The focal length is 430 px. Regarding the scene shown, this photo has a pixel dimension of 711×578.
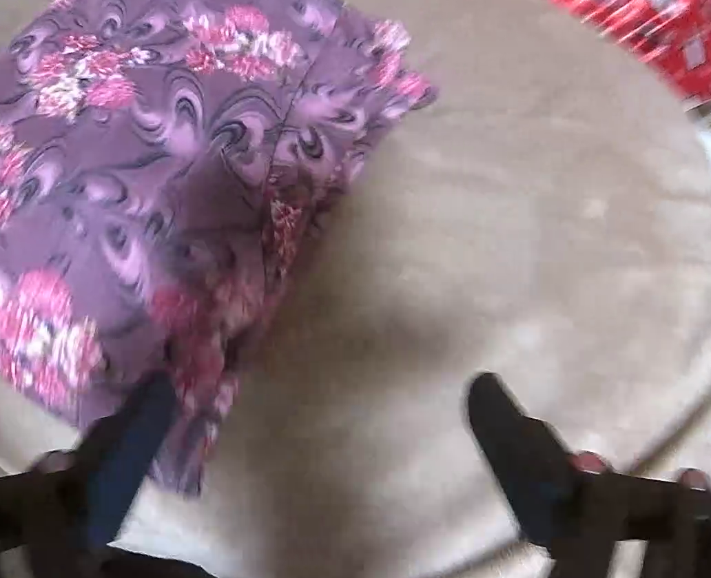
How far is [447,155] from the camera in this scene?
0.675 feet

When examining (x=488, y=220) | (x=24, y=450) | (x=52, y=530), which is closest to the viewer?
(x=52, y=530)

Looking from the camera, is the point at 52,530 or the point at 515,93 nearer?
the point at 52,530

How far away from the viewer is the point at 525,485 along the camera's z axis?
0.07 m

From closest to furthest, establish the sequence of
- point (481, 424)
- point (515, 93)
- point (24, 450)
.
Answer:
point (481, 424), point (24, 450), point (515, 93)

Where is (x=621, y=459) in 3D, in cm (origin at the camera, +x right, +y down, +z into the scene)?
(13.7, 8.9, 17.3)

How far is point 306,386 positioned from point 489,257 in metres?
0.10

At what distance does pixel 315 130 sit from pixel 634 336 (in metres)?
0.20

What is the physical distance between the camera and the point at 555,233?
209 mm

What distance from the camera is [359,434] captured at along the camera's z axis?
0.15 meters

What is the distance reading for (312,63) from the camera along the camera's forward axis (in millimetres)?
208

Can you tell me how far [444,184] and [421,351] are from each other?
83mm

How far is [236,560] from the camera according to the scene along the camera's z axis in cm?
14.0

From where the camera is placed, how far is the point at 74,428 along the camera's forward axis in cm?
14.1

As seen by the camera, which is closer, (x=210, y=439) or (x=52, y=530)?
(x=52, y=530)

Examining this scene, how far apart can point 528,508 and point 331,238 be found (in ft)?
0.44

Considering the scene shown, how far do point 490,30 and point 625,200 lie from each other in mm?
156

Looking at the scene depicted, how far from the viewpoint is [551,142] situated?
0.23 meters

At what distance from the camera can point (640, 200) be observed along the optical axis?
235mm

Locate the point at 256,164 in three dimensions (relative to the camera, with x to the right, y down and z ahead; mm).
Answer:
(-43, -54, 176)

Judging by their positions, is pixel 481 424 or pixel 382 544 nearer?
pixel 481 424

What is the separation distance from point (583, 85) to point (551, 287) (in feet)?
0.63

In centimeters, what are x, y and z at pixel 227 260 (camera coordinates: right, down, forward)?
(-5.1, -1.1, 16.3)
